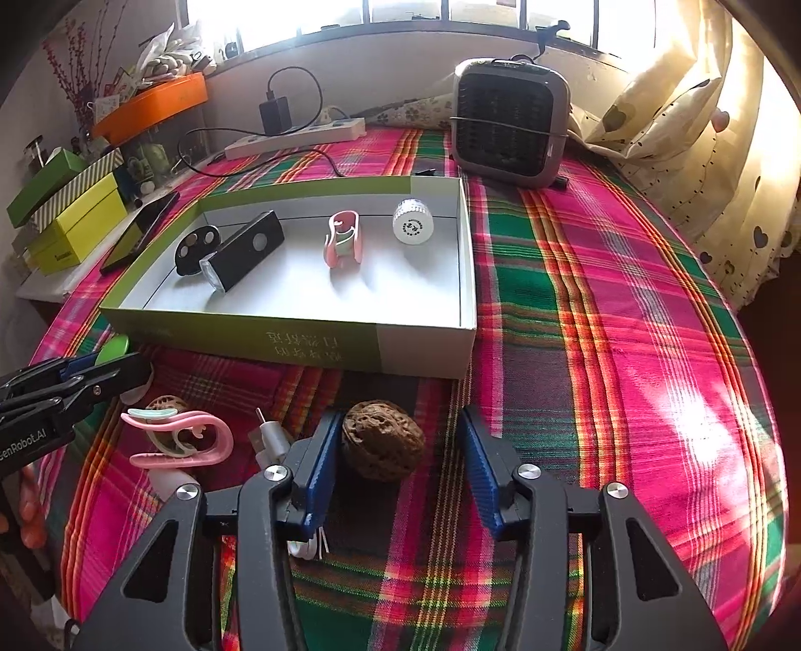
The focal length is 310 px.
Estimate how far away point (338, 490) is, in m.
0.11
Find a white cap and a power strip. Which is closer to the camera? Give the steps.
White cap: pixel (413, 222), depth ≈ 18.9 cm
Power strip: pixel (340, 129), depth ≈ 39.3 cm
Compare the depths: 18.9 < 39.3
Answer: white cap
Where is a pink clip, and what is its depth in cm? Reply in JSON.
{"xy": [343, 238], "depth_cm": 19.3}
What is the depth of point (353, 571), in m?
0.09
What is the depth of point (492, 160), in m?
0.26
